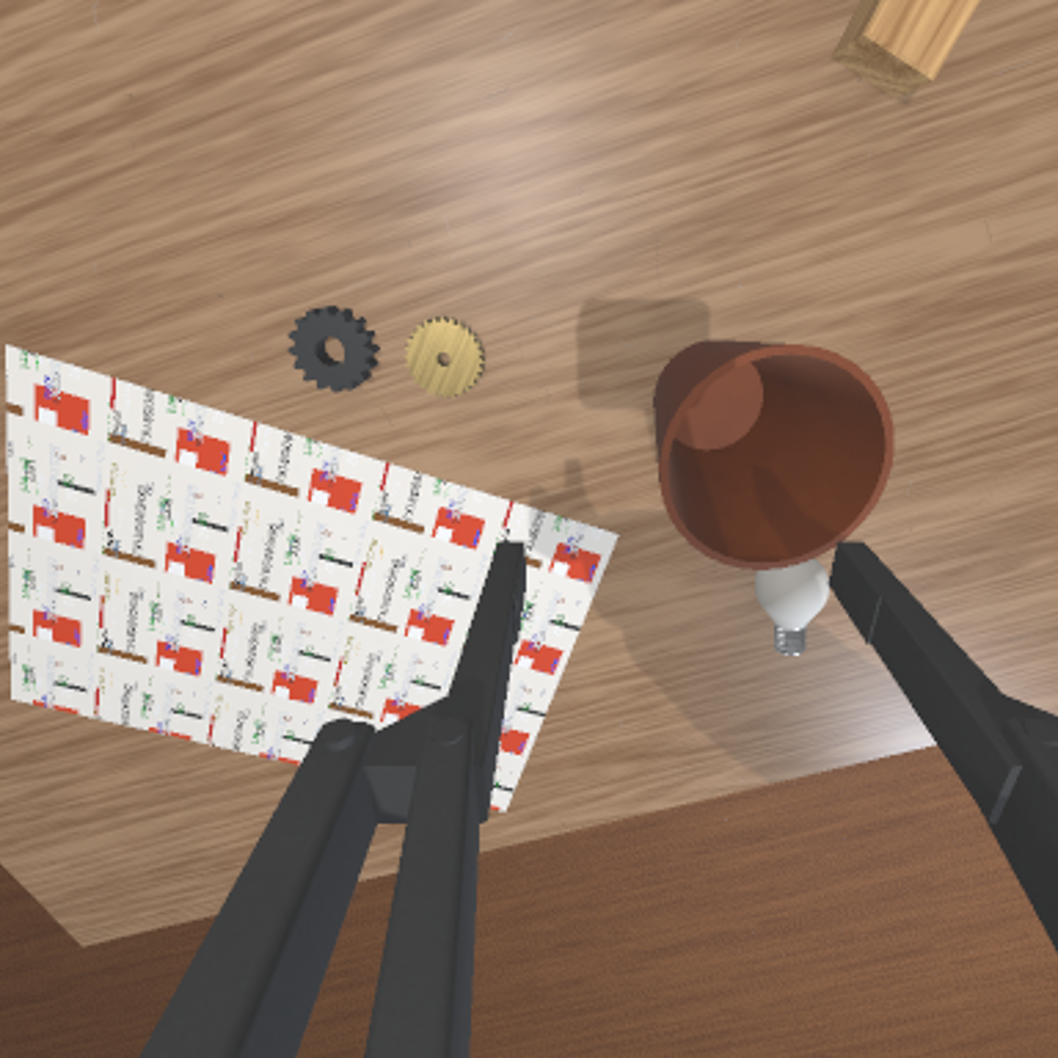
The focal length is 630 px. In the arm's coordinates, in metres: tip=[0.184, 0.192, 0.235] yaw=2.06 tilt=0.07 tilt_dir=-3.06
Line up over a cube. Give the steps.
Cube: at (902, 39)
Spot straight below the gripper: (618, 399)
Offset right in the picture: about 0.096 m
Offset up in the picture: about 0.133 m
Picture right, in the arm's axes = (cos(yaw), sin(yaw)) = (cos(2.06), sin(2.06)) = (-0.470, 0.883)
Picture up, in the arm's axes = (-sin(yaw), cos(yaw)) = (-0.883, -0.470)
Move = offset right * picture right + offset up * picture up = 0.096 * (-0.470, 0.883) + 0.133 * (-0.883, -0.470) = (-0.163, 0.022) m
New position = tip + move = (0.184, 0.192) + (-0.163, 0.022) = (0.021, 0.214) m
Length of the move = sqrt((-0.163)^2 + 0.022^2) = 0.164 m
Lined up already (within 0.02 m)? 0.164 >= 0.02, so no
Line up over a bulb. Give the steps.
Bulb: at (792, 602)
Spot straight below the gripper: (618, 399)
Offset right in the picture: about 0.085 m
Offset up in the picture: about -0.094 m
Picture right, in the arm's axes = (cos(yaw), sin(yaw)) = (cos(2.06), sin(2.06)) = (-0.470, 0.883)
Picture up, in the arm's axes = (-sin(yaw), cos(yaw)) = (-0.883, -0.470)
Move = offset right * picture right + offset up * picture up = 0.085 * (-0.470, 0.883) + (-0.094) * (-0.883, -0.470) = (0.043, 0.119) m
New position = tip + move = (0.184, 0.192) + (0.043, 0.119) = (0.227, 0.311) m
Length of the move = sqrt(0.043^2 + 0.119^2) = 0.127 m
Lined up already (within 0.02 m)? 0.127 >= 0.02, so no
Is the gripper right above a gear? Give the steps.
Gear: at (458, 351)
Spot straight below the gripper: (618, 399)
Offset right in the picture: about -0.072 m
Offset up in the picture: about 0.024 m
Picture right, in the arm's axes = (cos(yaw), sin(yaw)) = (cos(2.06), sin(2.06)) = (-0.470, 0.883)
Picture up, in the arm's axes = (-sin(yaw), cos(yaw)) = (-0.883, -0.470)
Move = offset right * picture right + offset up * picture up = -0.072 * (-0.470, 0.883) + 0.024 * (-0.883, -0.470) = (0.013, -0.075) m
New position = tip + move = (0.184, 0.192) + (0.013, -0.075) = (0.197, 0.117) m
Length of the move = sqrt(0.013^2 + (-0.075)^2) = 0.076 m
Lined up (within 0.02 m)? 0.076 >= 0.02, so no
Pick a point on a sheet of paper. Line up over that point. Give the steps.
Sheet of paper: at (257, 574)
Spot straight below the gripper: (618, 399)
Offset right in the picture: about -0.191 m
Offset up in the picture: about -0.092 m
Picture right, in the arm's axes = (cos(yaw), sin(yaw)) = (cos(2.06), sin(2.06)) = (-0.470, 0.883)
Picture up, in the arm's axes = (-sin(yaw), cos(yaw)) = (-0.883, -0.470)
Move = offset right * picture right + offset up * picture up = -0.191 * (-0.470, 0.883) + (-0.092) * (-0.883, -0.470) = (0.171, -0.125) m
New position = tip + move = (0.184, 0.192) + (0.171, -0.125) = (0.355, 0.067) m
Length of the move = sqrt(0.171^2 + (-0.125)^2) = 0.212 m
Lined up already (within 0.02 m)? 0.212 >= 0.02, so no
